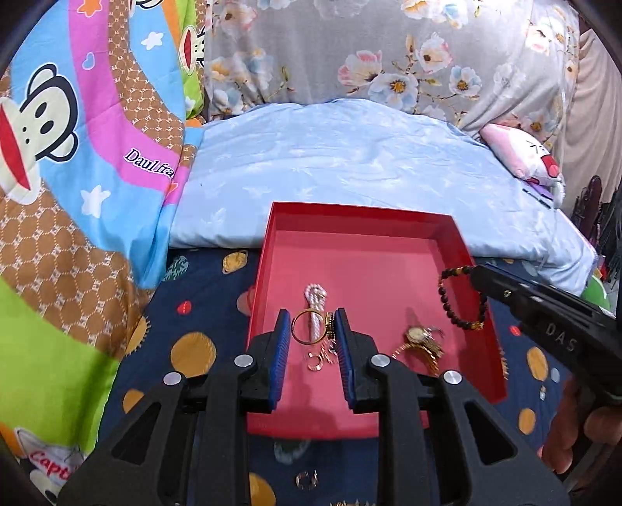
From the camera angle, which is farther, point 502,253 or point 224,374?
point 502,253

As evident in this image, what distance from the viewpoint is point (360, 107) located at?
838mm

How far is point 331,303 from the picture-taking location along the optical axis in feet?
0.835

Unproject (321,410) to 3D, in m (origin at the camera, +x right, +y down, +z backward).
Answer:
(0.009, 0.144, -0.185)

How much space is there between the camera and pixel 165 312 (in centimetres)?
25.3

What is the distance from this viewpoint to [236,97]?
84.6 cm

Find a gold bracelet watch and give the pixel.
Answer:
(422, 341)

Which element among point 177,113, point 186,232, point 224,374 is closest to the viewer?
point 224,374

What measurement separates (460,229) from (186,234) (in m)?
0.431

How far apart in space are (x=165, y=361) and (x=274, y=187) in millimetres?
312

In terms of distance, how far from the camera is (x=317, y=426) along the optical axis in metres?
0.174

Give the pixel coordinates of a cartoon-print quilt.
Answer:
[78, 156]

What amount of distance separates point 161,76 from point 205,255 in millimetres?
493

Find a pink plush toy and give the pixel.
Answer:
(521, 156)

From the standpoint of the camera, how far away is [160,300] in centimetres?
26.7

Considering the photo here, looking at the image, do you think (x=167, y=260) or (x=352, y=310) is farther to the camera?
(x=167, y=260)

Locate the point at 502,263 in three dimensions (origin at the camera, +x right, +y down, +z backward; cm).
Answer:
(35.5, 2.0, -33.7)

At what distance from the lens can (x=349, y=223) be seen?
0.301m

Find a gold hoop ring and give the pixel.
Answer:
(305, 327)

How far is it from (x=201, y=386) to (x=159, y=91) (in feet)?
2.061

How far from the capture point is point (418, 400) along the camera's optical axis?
6.2cm

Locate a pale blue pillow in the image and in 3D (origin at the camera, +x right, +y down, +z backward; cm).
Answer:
[350, 164], at (8.6, -19.3, -49.2)

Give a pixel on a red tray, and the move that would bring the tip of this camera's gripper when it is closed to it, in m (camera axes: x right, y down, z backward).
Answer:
(447,222), offset (0.188, -0.076, -0.159)
